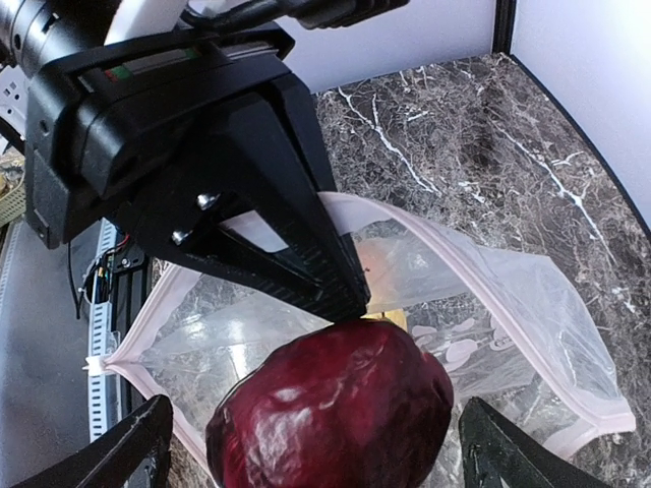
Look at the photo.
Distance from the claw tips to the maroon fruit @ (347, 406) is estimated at 1.6 cm.
